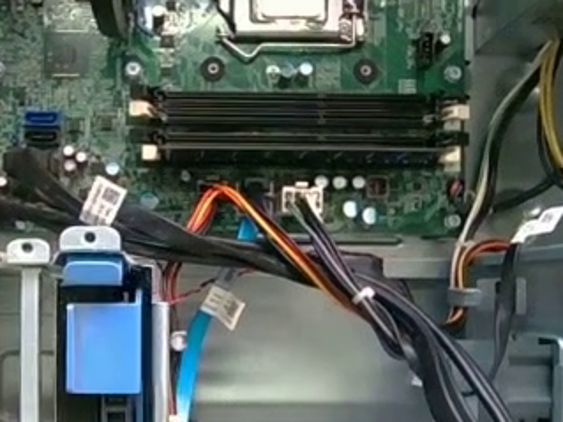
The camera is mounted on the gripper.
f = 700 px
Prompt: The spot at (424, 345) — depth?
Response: That's 0.277 m.

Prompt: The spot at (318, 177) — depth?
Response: That's 0.349 m.

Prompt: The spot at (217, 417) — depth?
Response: That's 0.347 m.

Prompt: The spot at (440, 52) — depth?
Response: That's 0.368 m.

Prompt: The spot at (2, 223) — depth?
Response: That's 0.315 m.

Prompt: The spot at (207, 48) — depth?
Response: That's 0.350 m.

